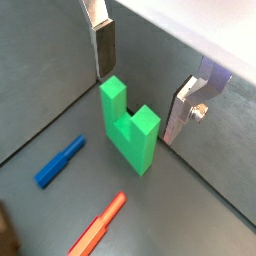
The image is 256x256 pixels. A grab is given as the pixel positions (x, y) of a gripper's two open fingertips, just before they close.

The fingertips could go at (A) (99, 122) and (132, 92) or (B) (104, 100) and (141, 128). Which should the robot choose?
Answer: A

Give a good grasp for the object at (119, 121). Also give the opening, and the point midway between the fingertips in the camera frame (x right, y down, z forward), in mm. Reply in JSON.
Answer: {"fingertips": [[101, 127], [140, 100]], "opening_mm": 78, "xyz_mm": [-5, -19, 264]}

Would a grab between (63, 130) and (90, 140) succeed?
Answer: No

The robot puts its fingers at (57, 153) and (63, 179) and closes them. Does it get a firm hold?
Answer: Yes

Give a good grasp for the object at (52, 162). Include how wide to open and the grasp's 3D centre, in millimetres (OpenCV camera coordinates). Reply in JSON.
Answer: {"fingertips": [[54, 151], [70, 176]], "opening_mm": 56, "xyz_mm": [-119, 49, 295]}

